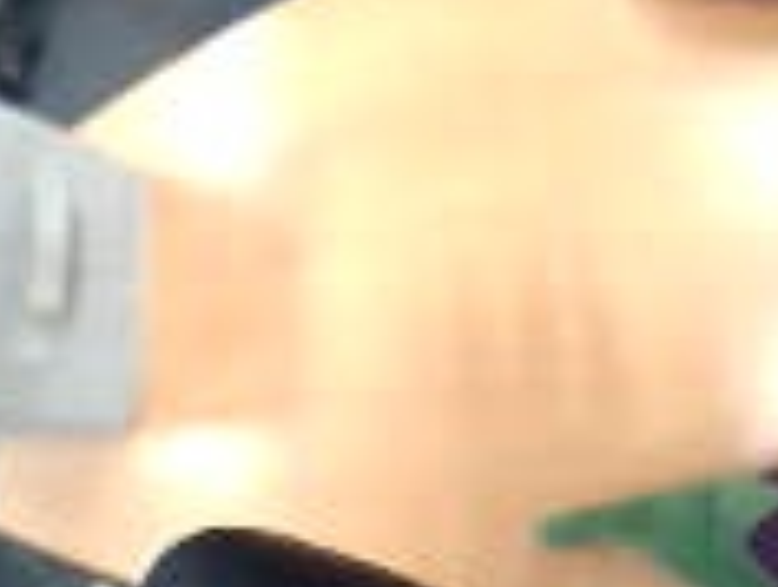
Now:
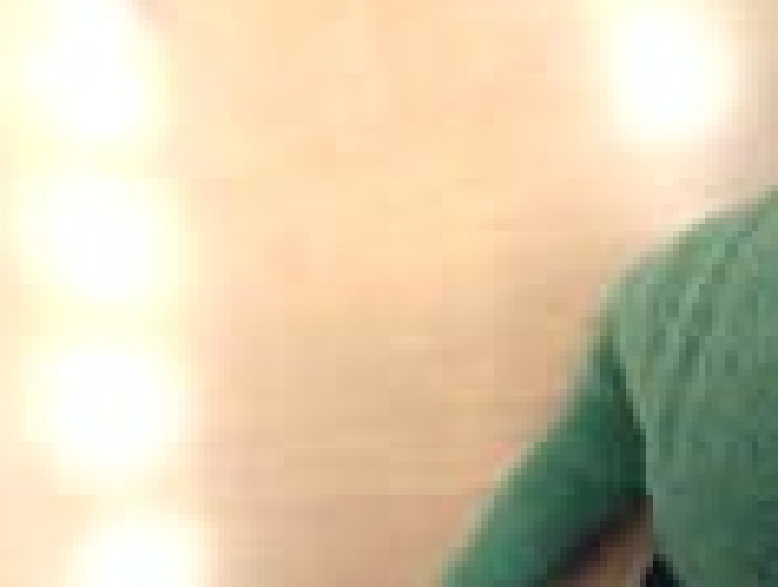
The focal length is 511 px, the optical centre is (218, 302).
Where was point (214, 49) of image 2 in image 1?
[577, 272]
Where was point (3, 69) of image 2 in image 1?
[404, 228]
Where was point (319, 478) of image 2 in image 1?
[615, 491]
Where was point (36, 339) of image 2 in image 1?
[445, 412]
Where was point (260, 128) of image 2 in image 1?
[602, 323]
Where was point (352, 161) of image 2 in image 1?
[644, 349]
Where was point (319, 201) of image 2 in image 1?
[627, 365]
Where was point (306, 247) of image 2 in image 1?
[619, 385]
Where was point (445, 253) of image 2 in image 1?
[679, 396]
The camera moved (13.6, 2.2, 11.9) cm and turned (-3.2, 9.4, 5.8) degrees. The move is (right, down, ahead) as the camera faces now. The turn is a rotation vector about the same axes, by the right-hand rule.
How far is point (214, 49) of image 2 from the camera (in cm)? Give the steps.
In image 1: (577, 272)
Lens distortion: too large to triangulate
Depth ≈ 12.4 cm
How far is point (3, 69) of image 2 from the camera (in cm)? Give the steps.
In image 1: (404, 228)
Lens distortion: too large to triangulate
Depth ≈ 17.6 cm
